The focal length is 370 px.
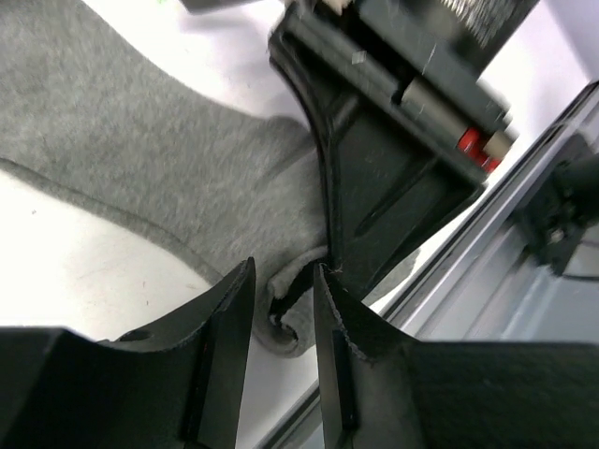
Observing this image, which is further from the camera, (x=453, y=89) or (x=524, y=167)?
(x=524, y=167)

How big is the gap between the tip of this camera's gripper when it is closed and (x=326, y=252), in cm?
4.8

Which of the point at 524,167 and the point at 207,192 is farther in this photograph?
the point at 524,167

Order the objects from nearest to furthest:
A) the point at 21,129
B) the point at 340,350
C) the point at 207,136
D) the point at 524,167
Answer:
the point at 340,350, the point at 21,129, the point at 207,136, the point at 524,167

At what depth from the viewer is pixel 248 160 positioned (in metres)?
0.202

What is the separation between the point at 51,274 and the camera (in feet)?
0.472

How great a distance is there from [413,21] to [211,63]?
4.83 inches

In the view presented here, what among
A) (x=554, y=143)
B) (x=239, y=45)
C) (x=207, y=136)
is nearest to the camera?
(x=207, y=136)

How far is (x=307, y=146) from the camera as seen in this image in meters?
0.225

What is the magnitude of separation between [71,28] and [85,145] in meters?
0.060

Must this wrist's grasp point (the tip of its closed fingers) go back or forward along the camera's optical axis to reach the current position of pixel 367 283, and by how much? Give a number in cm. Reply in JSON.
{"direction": "forward", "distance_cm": 2.3}

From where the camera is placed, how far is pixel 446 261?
0.260 m

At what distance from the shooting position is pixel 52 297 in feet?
0.467

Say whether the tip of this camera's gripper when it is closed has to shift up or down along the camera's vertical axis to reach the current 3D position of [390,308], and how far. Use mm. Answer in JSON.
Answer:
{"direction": "down", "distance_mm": 32}

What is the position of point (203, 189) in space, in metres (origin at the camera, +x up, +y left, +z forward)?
(0.019, 0.048, 0.184)

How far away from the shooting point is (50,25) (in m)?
0.167

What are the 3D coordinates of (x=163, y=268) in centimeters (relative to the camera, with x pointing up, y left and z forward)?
(-1.9, 6.1, 16.5)

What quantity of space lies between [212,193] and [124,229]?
4.6 cm

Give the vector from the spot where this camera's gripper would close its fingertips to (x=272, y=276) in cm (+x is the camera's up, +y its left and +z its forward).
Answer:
(-0.7, 0.7, 3.6)

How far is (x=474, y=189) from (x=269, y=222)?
101mm

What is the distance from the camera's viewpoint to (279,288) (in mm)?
175

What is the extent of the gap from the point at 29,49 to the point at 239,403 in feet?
0.570

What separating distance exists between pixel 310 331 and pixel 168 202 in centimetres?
9.0

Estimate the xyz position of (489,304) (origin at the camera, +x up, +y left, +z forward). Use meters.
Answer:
(-0.057, -0.140, 0.267)

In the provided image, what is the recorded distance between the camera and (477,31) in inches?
5.32

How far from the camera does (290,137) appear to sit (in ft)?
0.721
